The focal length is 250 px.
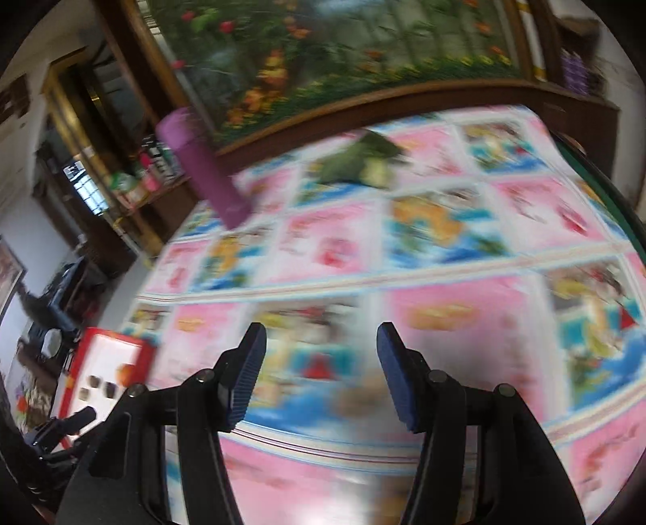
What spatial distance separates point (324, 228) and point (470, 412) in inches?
10.66

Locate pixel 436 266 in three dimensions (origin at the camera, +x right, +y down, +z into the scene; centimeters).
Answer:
(10.5, 0.0, 20.7)

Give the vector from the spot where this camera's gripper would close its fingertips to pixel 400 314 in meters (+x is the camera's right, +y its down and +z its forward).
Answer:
(0.064, 0.003, 0.062)

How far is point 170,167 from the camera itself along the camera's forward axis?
1429 millimetres

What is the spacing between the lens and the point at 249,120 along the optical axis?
1.121 m

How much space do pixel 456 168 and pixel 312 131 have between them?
37.70 inches

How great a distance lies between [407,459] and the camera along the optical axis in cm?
11.5

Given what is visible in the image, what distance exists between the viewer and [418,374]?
0.076 metres

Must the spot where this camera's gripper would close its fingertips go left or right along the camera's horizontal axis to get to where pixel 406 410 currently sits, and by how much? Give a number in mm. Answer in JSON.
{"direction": "right", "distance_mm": 28}

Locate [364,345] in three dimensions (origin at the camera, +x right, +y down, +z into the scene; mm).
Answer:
(35, 61, 186)

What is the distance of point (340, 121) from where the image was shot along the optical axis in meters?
1.013

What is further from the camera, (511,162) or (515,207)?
(511,162)

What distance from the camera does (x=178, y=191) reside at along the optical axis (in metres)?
1.301

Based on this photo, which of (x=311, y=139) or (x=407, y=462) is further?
(x=311, y=139)

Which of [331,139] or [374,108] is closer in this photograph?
[331,139]

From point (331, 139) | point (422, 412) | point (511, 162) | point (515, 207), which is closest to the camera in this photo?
point (422, 412)

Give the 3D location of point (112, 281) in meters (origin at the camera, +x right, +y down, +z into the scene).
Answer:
(-3.360, 0.246, 2.969)

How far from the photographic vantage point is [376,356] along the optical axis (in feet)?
0.577

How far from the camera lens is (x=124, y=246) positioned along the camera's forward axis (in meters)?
2.922

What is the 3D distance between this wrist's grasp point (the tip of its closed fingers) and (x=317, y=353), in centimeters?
7.6

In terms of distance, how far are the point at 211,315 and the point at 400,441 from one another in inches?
9.69

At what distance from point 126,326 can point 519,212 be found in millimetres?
603

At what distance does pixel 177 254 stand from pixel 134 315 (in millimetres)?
151

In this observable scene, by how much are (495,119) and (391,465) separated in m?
0.481

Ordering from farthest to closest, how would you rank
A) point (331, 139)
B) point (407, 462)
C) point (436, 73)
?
1. point (436, 73)
2. point (331, 139)
3. point (407, 462)

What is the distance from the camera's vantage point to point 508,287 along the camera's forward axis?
0.532 feet

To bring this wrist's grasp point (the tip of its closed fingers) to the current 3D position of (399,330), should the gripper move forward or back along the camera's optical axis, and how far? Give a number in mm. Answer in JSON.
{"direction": "forward", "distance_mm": 53}
